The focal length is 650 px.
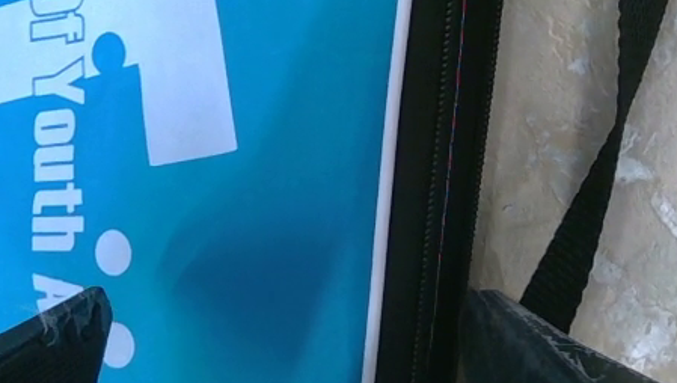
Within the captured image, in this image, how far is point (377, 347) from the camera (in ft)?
0.464

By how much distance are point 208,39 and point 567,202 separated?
0.098 metres

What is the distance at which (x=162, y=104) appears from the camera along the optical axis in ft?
0.540

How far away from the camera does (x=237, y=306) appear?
15.5 cm

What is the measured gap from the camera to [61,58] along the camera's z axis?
0.178 meters

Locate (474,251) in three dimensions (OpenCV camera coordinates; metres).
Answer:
(0.036, 0.016, 0.171)

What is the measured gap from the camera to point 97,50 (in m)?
0.172

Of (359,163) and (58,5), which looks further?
(58,5)

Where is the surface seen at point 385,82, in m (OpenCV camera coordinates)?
(0.010, -0.023, 0.138)

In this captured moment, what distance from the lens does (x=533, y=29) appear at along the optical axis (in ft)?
0.533

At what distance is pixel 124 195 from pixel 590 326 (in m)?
0.124

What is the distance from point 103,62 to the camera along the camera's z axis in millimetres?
172

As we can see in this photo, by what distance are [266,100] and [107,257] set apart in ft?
0.202

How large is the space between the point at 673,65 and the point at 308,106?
0.087m

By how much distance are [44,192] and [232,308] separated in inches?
2.65

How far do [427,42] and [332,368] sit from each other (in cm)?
7.5

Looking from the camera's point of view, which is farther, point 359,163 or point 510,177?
point 510,177

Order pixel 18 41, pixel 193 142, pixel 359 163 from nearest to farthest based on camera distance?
pixel 359 163
pixel 193 142
pixel 18 41

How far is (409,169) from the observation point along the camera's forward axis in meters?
0.139

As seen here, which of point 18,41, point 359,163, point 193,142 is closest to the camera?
point 359,163

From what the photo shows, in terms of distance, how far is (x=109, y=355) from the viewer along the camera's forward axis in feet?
0.560

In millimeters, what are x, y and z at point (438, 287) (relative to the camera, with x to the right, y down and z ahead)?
(23, 23, 153)

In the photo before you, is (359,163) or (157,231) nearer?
(359,163)
